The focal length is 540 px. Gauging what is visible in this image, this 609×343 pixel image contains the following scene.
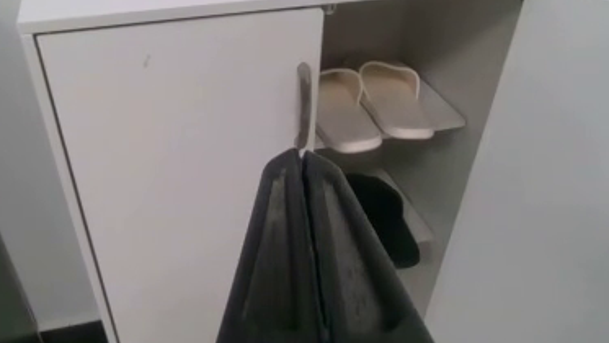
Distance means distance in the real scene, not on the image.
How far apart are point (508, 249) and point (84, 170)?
531 mm

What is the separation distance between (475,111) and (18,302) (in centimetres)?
78.5

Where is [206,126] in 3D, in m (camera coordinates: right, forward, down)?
(-0.097, 0.515, -0.043)

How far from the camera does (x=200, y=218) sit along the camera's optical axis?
575 millimetres

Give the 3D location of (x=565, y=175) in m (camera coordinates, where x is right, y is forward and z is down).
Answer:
(0.289, 0.614, 0.006)

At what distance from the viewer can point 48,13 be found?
16.70 inches

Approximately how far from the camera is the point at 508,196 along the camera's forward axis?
0.68 meters

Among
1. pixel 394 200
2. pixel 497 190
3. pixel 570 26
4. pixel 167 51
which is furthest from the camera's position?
pixel 394 200

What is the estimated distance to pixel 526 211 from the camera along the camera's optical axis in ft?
2.19

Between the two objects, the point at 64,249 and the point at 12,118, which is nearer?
the point at 12,118

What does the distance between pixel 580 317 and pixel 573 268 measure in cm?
6.9

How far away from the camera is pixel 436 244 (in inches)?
32.11

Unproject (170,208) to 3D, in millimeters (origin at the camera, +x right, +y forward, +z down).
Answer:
(-144, 555, 40)

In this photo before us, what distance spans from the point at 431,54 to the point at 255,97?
351mm

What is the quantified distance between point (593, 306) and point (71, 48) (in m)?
0.63

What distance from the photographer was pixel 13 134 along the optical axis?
2.405 ft

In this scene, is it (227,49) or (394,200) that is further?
(394,200)

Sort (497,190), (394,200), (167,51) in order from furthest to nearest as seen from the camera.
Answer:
1. (394,200)
2. (497,190)
3. (167,51)

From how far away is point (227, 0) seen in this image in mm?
458

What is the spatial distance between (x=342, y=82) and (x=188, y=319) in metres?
0.37

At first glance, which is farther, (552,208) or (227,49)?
(552,208)

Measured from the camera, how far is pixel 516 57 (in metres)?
0.61

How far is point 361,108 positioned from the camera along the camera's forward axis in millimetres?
719
